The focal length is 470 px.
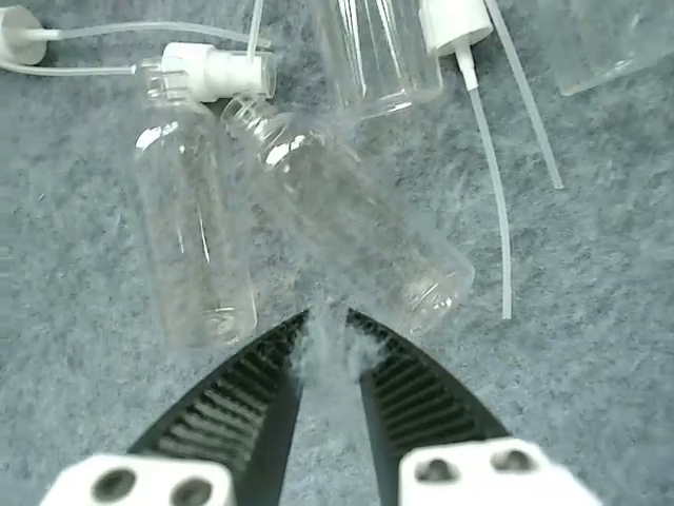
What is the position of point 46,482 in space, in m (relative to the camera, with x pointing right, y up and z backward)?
(-0.161, -0.128, -0.264)

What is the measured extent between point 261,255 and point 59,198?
10.3 cm

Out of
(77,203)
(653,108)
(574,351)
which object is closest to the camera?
(653,108)

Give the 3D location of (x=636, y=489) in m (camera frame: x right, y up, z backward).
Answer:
(0.132, -0.105, -0.208)

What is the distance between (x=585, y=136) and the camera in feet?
0.611

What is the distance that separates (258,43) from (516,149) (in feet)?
0.377

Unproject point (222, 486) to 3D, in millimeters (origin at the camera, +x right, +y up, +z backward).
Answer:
(-17, -35, -72)

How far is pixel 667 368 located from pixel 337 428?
145 millimetres

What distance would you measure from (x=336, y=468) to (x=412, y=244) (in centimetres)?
11.7

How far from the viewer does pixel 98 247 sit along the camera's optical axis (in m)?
0.231

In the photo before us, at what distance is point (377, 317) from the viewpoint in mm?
214

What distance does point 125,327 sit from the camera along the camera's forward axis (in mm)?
237

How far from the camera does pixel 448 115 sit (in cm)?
19.4

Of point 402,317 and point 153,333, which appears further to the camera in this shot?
point 153,333

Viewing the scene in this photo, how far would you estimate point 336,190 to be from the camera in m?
0.206

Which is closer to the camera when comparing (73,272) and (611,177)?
(611,177)

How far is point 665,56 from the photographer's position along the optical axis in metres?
0.177

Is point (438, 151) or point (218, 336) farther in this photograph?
point (218, 336)

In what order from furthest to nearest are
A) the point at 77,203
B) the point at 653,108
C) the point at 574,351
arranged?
the point at 77,203 → the point at 574,351 → the point at 653,108

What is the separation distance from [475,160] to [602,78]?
0.055 m

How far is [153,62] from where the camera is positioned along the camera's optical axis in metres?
0.210

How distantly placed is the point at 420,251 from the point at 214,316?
0.102 meters

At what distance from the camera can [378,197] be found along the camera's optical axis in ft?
0.670
